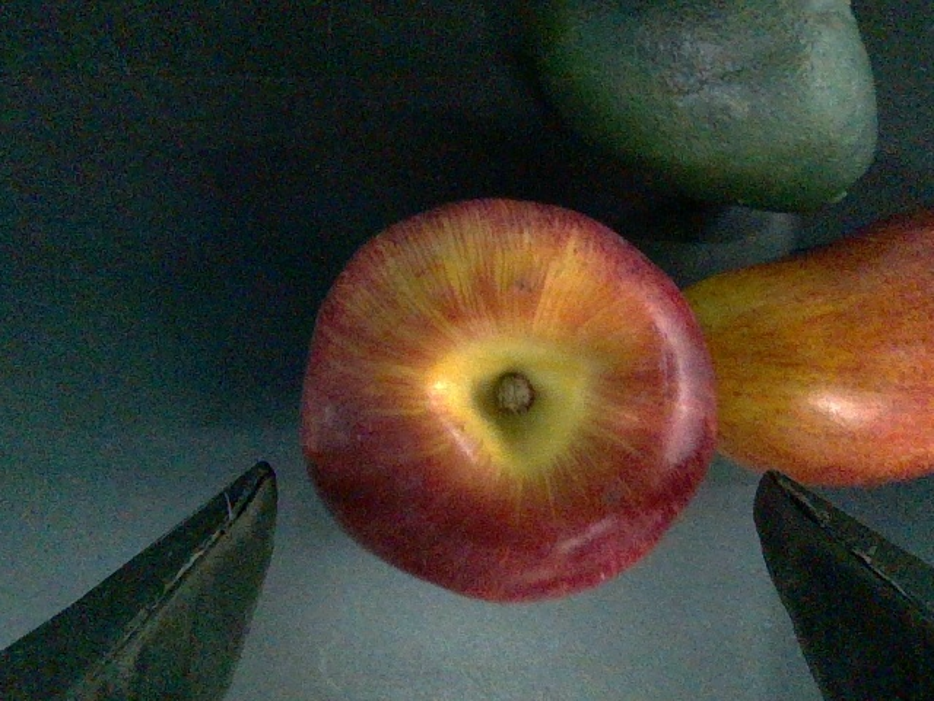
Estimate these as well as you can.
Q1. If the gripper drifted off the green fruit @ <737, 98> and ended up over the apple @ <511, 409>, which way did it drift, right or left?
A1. Left.

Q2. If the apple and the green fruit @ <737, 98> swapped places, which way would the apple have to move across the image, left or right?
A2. Right.

